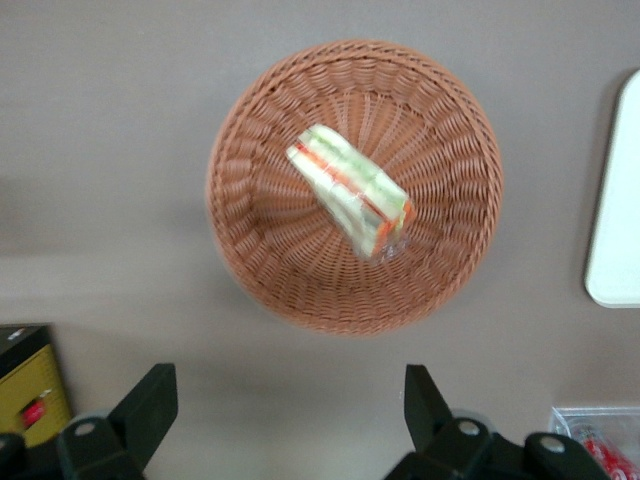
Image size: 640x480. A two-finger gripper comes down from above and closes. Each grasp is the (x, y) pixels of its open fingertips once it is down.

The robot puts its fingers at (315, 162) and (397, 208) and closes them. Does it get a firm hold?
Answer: No

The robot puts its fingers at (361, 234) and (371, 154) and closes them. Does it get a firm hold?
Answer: No

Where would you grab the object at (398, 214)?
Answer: [[328, 225], [398, 157]]

